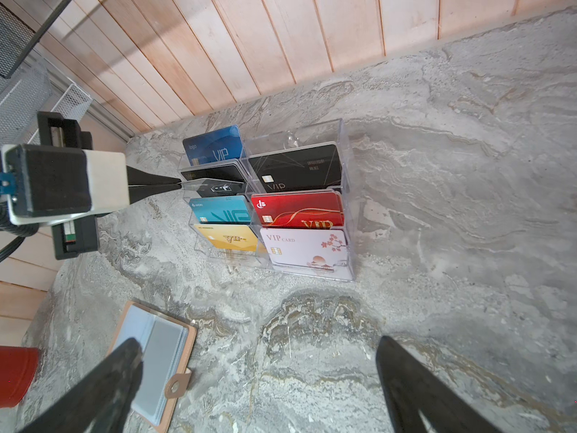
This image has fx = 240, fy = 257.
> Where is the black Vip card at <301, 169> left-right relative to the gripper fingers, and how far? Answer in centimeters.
right: 4cm
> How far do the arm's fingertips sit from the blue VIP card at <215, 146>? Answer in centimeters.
around 22cm
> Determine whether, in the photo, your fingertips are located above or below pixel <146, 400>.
above
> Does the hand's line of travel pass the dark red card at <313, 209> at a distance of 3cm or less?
no
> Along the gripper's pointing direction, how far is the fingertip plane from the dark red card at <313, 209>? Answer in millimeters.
around 134mm
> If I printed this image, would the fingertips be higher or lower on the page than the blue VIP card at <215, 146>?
lower
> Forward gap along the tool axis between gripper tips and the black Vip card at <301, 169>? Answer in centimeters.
around 15cm
